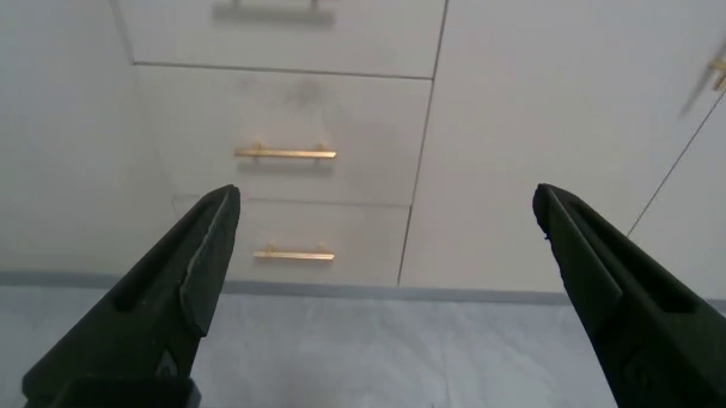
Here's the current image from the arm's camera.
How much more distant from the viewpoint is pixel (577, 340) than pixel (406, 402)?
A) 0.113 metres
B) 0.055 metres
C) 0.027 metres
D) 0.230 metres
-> A
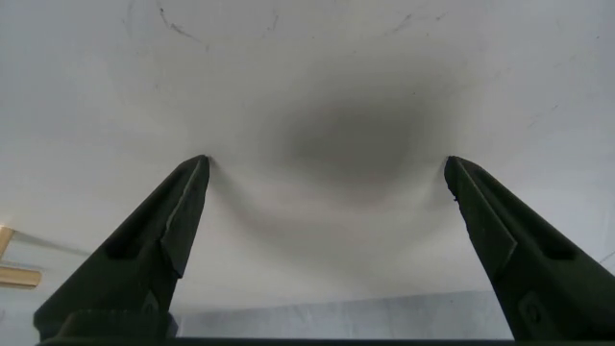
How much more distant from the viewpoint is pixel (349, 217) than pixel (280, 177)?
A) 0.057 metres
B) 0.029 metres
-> B
